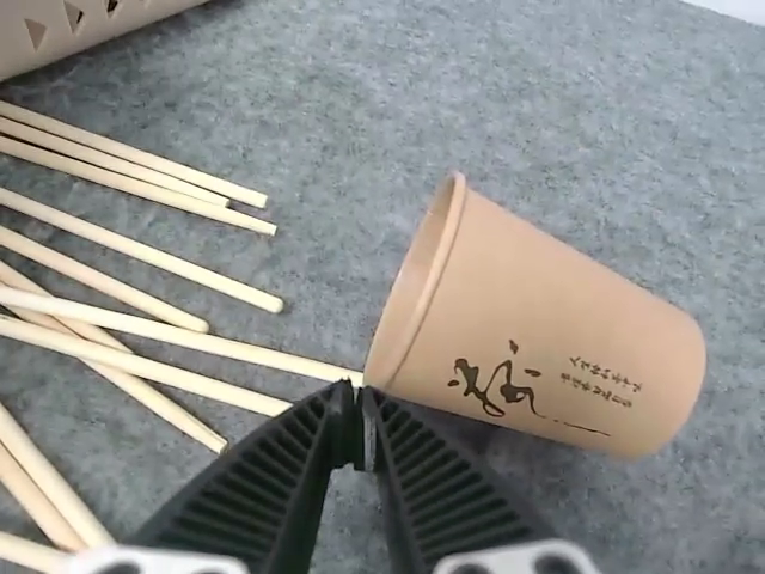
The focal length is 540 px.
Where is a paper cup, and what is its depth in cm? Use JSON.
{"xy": [538, 336], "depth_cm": 12.7}
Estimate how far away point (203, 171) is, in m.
0.18
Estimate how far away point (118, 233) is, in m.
0.17
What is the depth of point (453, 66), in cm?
21.8
